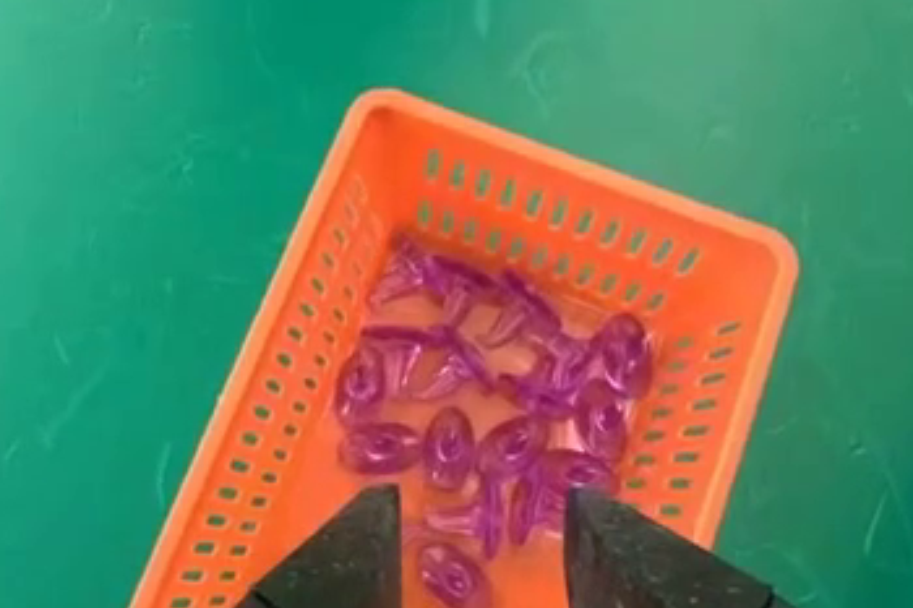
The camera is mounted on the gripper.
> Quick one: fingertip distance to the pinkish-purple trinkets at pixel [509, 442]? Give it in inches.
Around 5.3 in to the pinkish-purple trinkets at pixel [509, 442].
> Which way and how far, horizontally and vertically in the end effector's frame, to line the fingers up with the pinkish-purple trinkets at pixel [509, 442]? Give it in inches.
Aligning the claw with the pinkish-purple trinkets at pixel [509, 442] in the tool frame takes 0.7 in right and 1.8 in down.
